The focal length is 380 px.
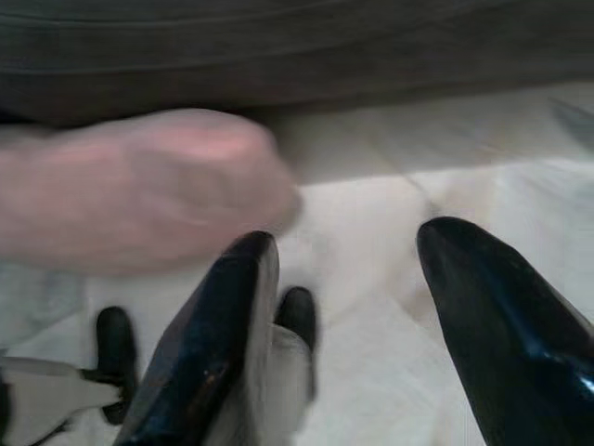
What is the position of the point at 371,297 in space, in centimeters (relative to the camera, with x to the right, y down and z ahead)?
(13.4, 13.8, 63.6)

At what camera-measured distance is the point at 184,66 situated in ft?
0.958

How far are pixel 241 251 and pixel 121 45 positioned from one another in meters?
0.262

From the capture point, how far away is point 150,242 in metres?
0.405

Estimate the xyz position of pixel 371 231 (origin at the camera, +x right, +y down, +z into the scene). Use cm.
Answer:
(13.6, 2.6, 64.8)

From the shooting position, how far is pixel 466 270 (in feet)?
0.243

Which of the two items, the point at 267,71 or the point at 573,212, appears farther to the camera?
the point at 573,212

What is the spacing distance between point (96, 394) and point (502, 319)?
583 millimetres

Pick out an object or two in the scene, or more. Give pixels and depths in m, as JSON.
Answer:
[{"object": "pillow", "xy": [138, 190], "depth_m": 0.349}]

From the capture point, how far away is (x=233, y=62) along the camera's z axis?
0.970 feet

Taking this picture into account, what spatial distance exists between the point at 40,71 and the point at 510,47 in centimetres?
38.5

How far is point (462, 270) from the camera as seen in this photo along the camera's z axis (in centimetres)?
7.6

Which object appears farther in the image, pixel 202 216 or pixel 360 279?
pixel 360 279

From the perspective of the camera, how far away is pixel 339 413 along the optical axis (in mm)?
625

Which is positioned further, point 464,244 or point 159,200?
point 159,200

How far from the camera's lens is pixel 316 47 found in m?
0.293

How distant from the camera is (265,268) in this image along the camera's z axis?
8.0 cm

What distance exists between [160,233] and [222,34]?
21.2 centimetres
